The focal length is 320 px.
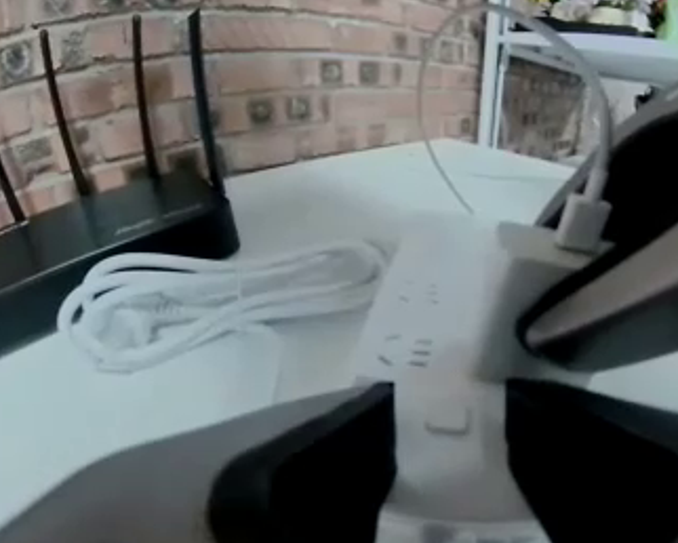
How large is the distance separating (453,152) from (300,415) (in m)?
0.58

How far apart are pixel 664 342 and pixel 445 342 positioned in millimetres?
90

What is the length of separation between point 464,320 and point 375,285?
2.88 inches

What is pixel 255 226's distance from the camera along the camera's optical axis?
33.0 centimetres

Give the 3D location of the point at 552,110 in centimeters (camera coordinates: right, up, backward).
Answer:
(77.5, 60.6, -90.4)

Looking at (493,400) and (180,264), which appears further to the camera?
(180,264)

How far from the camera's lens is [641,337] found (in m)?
0.06

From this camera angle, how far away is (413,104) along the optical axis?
1.942 feet

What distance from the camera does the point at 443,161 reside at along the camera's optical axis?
49.8 centimetres

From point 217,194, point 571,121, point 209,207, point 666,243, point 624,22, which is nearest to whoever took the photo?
point 666,243

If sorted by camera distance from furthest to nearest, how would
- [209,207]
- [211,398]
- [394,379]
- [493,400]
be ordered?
[209,207] > [211,398] > [394,379] > [493,400]

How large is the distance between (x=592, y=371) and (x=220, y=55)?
0.52 m

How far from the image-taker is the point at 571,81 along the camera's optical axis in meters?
0.89

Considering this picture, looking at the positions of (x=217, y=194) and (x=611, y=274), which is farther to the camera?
(x=217, y=194)

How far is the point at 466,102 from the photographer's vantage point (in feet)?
2.17

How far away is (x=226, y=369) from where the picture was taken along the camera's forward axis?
17.4 cm

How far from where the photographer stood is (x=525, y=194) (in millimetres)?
350

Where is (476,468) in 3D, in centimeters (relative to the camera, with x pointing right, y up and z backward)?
(4.5, -7.3, -9.9)

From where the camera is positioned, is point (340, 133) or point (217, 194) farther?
point (340, 133)

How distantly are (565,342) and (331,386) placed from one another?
4.38 inches

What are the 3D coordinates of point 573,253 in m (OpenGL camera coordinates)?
(0.074, 0.004, -0.083)

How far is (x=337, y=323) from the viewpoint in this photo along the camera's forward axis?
0.19 meters

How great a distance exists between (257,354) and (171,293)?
6.0 cm
